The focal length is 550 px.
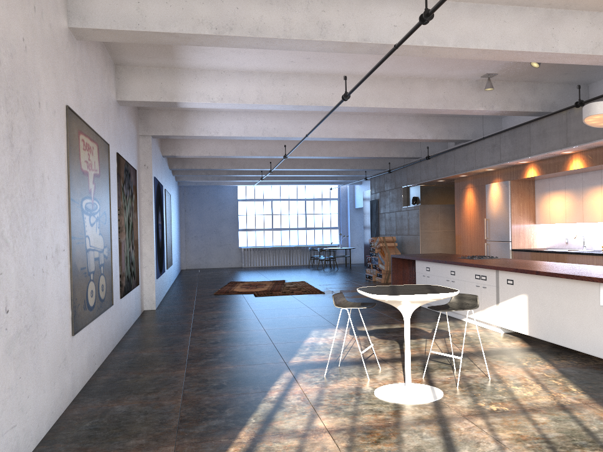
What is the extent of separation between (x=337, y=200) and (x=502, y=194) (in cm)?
1424

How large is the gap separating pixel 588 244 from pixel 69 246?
8.80m

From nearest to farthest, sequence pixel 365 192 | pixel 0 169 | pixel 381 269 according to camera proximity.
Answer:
pixel 0 169
pixel 381 269
pixel 365 192

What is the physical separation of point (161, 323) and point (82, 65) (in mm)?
4802

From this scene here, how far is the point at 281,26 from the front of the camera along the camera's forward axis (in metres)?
5.68

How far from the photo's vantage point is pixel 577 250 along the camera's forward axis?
991cm

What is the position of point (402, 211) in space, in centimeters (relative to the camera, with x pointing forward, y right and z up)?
(1588, 292, 43)

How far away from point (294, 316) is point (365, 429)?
5.67 metres

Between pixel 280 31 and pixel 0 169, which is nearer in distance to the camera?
pixel 0 169

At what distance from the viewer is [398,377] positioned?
5.50m

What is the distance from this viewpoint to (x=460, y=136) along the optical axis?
12.2 metres

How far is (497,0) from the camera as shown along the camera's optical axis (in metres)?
5.99

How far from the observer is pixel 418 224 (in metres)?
14.7

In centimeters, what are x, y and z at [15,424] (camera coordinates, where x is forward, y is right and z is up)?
(358, -183, -127)

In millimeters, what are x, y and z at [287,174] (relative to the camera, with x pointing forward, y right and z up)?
(19179, -471, 1766)

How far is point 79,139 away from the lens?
5651 mm

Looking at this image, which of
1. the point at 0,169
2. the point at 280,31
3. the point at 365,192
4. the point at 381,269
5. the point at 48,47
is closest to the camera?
the point at 0,169

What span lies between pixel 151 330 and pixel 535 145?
23.3 feet

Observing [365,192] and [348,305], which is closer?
[348,305]

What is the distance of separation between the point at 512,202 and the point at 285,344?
20.4 feet

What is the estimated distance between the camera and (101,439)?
13.4 ft

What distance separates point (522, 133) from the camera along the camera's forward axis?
32.1ft

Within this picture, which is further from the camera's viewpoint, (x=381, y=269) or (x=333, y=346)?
(x=381, y=269)
